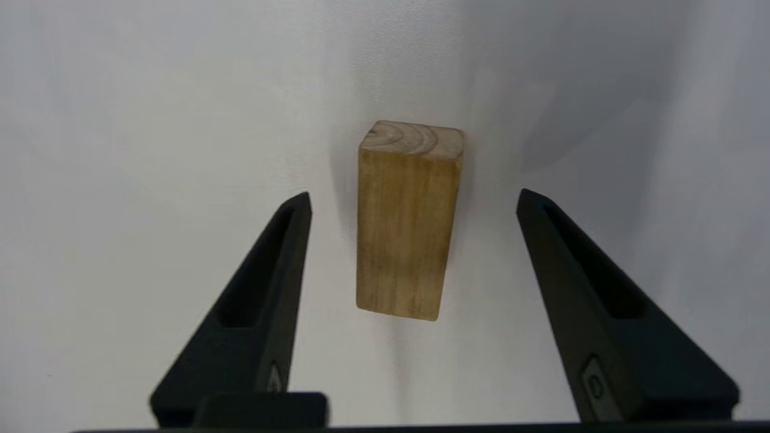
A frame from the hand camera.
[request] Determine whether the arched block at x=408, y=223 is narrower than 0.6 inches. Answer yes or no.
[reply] no
